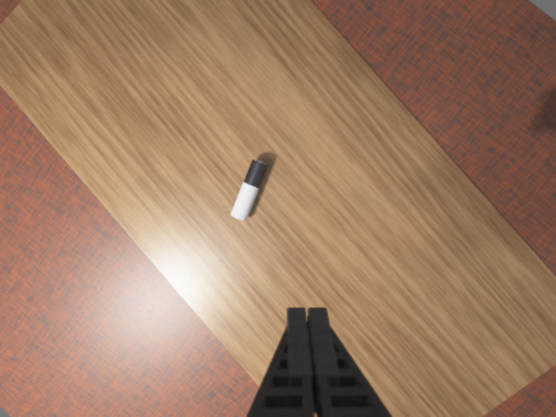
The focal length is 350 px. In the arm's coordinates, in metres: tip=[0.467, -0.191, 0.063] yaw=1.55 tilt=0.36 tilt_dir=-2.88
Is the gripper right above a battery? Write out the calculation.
Battery: pixel (249, 190)
Going straight down, the gripper lands at: (311, 248)
Error right in the image ≈ -0.051 m
Error up in the image ≈ 0.050 m
Image right, in the arm's axes = (cos(yaw), sin(yaw)) = (cos(1.55), sin(1.55)) = (0.021, 1.000)
Image up, in the arm's axes = (-sin(yaw), cos(yaw)) = (-1.000, 0.021)
Move = error right * image right + error up * image up = -0.051 * (0.021, 1.000) + 0.050 * (-1.000, 0.021) = (-0.051, -0.050) m
New position = tip + move = (0.467, -0.191) + (-0.051, -0.050) = (0.416, -0.241) m
Distance to move = sqrt((-0.051)^2 + (-0.050)^2) = 0.071 m
Lined up (within 0.02 m)? 0.071 >= 0.02, so no
